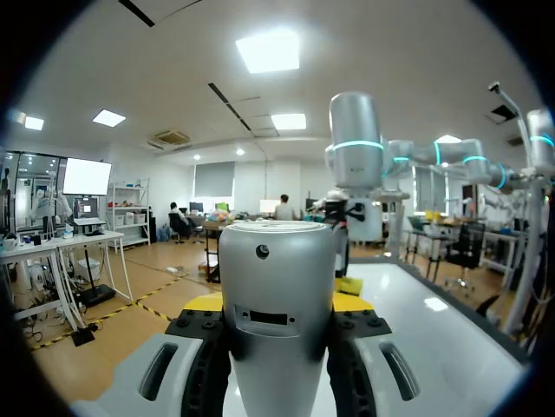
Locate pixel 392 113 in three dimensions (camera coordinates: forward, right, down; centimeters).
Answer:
(238.0, 189.5, -174.3)

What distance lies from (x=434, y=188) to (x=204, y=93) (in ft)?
17.767

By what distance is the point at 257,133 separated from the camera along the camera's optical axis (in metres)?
3.811

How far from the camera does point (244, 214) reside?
486.2cm

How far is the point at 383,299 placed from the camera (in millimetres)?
398

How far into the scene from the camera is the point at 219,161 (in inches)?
201.01

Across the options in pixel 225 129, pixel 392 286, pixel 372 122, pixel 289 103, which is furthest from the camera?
pixel 225 129

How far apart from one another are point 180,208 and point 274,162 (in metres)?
3.151

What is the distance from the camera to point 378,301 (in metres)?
0.389

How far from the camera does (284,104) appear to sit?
2.589m

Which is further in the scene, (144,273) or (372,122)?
(144,273)

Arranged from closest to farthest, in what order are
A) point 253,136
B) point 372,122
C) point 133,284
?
point 372,122 → point 133,284 → point 253,136

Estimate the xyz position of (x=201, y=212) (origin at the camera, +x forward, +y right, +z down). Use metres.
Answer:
(5.146, -2.403, -0.079)

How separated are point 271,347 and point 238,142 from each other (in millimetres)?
4524

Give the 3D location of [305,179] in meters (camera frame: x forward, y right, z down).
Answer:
(4.821, 0.635, -0.951)

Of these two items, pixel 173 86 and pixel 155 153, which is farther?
pixel 155 153

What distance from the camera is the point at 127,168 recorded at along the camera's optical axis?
3.337 metres

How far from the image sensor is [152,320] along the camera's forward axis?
1.143m

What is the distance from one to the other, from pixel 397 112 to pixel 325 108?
1.280 metres

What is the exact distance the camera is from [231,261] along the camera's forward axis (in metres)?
0.070

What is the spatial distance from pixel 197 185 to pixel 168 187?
920 millimetres

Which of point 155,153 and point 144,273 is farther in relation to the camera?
point 155,153

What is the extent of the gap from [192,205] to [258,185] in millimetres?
2194
